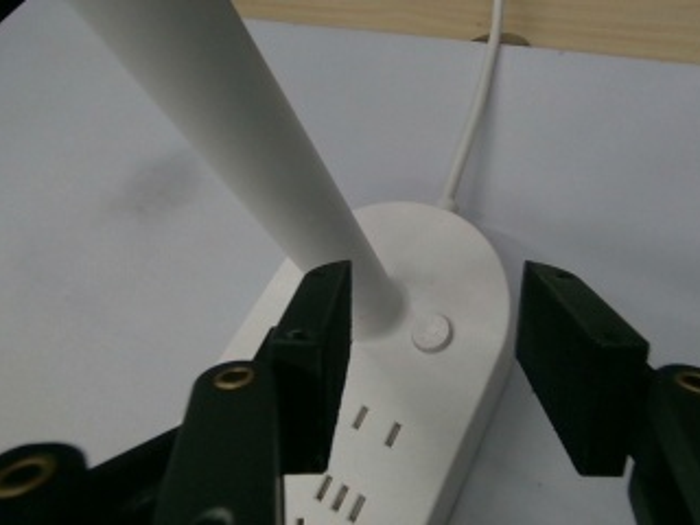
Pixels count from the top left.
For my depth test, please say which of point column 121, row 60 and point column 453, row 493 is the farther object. Point column 453, row 493
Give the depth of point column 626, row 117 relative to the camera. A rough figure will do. 8 inches
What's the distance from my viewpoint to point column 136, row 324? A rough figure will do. 10 inches
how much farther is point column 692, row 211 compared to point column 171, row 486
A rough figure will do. 5 inches
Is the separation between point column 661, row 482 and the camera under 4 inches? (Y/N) Y
